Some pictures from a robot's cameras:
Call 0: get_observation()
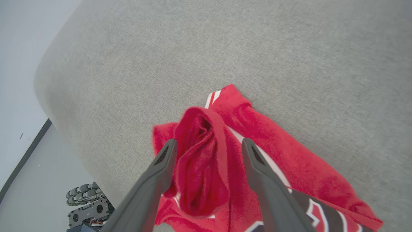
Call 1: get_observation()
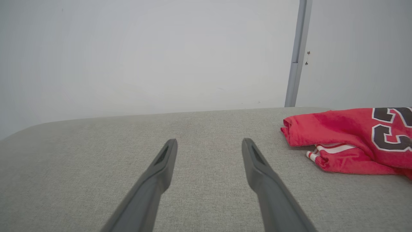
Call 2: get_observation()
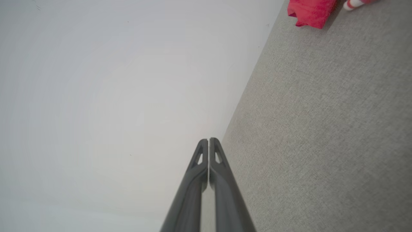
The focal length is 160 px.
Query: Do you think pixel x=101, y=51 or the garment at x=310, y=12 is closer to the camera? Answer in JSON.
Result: {"estimate": "garment at x=310, y=12"}
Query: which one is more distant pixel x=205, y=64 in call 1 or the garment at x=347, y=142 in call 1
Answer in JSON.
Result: {"estimate": "pixel x=205, y=64 in call 1"}
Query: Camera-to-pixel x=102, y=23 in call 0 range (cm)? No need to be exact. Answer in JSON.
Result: {"estimate_cm": 33}
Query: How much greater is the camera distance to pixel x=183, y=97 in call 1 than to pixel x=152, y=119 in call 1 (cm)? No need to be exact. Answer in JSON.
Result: {"estimate_cm": 20}
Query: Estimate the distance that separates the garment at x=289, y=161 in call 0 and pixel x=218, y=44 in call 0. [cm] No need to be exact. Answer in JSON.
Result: {"estimate_cm": 17}
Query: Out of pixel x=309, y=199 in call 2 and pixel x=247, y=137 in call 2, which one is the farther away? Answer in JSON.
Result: {"estimate": "pixel x=247, y=137 in call 2"}
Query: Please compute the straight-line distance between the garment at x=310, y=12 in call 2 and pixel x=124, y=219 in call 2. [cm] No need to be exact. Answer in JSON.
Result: {"estimate_cm": 111}
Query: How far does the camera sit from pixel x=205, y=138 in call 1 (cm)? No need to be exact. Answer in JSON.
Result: {"estimate_cm": 33}
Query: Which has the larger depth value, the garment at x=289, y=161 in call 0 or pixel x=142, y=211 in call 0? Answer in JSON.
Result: {"estimate": "garment at x=289, y=161 in call 0"}
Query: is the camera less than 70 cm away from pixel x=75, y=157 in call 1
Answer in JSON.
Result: {"estimate": true}
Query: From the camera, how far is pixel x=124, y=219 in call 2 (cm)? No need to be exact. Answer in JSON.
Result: {"estimate_cm": 85}
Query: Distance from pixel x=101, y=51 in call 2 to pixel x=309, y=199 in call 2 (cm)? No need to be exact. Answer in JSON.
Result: {"estimate_cm": 60}
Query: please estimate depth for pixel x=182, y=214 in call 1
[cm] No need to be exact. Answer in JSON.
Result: {"estimate_cm": 20}
